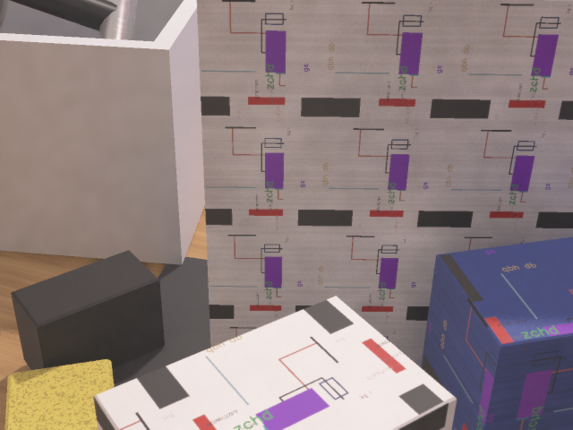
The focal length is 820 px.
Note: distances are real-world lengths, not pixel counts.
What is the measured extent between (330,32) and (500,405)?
0.163 m

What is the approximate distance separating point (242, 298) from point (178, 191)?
0.202 m

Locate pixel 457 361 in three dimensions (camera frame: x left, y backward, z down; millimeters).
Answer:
(-72, -346, 62)

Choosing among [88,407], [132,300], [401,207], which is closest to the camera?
[401,207]

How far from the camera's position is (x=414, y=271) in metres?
0.399

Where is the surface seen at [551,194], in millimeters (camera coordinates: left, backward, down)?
(-121, -377, -9)

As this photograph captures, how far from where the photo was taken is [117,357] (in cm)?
52.1

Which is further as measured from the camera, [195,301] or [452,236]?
[195,301]

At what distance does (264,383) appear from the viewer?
0.265 metres

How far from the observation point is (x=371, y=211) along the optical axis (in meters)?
0.381

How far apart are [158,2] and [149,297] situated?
1.188 feet

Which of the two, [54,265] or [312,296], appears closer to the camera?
[312,296]

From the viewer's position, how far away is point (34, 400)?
1.518 ft

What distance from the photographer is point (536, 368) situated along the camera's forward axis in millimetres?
317

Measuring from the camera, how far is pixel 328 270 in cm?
39.8

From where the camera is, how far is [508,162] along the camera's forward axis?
0.368 meters

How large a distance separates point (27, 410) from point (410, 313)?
0.717 feet
